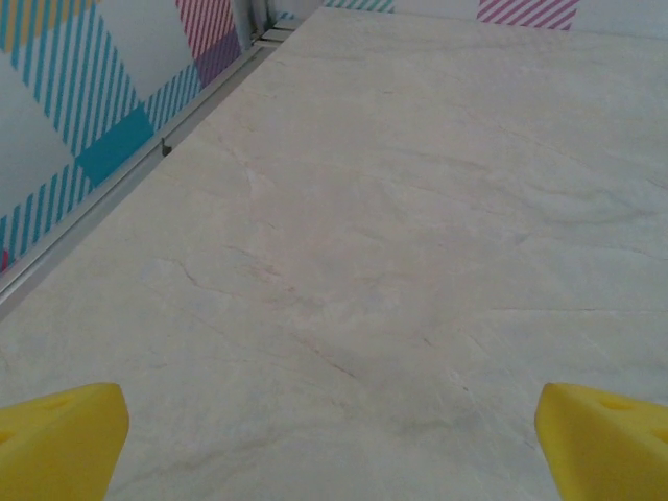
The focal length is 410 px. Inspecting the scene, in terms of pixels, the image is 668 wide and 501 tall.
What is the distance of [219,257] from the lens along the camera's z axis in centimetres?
24.4

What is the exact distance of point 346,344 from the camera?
0.665ft

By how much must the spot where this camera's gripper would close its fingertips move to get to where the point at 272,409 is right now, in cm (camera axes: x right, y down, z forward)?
(-2.6, 3.6, 9.2)

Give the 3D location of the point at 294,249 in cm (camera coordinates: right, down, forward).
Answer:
(-2.0, -0.1, 24.3)

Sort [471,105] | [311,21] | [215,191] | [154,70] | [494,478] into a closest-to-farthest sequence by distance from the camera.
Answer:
[494,478]
[215,191]
[471,105]
[154,70]
[311,21]

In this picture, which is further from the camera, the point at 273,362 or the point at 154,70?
the point at 154,70

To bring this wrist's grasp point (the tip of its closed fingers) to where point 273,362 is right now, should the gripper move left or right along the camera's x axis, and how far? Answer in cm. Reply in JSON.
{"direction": "left", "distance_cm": 2.7}

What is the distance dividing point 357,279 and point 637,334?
0.454 ft

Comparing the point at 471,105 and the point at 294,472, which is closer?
the point at 294,472

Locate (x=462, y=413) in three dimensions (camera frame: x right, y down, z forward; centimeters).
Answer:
(5.9, 7.1, 17.8)

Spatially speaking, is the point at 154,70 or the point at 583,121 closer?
the point at 583,121

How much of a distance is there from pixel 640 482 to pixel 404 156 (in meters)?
0.249

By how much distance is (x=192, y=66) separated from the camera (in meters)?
0.437

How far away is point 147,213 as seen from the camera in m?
0.272

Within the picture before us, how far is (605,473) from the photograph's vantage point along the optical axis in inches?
2.84

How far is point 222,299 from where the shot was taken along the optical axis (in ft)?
0.738

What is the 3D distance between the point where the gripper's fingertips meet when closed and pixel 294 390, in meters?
0.103

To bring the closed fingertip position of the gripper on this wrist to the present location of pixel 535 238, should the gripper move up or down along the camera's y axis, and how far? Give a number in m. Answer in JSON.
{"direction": "up", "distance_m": 0.043}

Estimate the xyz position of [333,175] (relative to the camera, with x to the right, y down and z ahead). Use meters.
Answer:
(0.004, -0.052, 0.282)

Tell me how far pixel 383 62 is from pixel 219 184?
0.665 ft

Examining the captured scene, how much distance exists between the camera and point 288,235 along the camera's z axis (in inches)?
9.88

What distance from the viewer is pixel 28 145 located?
0.997 ft

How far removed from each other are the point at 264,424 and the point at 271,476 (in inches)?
0.85

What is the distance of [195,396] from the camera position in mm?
191

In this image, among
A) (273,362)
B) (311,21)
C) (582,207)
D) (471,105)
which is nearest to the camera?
(273,362)

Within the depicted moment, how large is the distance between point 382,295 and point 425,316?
2.5cm

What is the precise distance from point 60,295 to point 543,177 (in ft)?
1.004
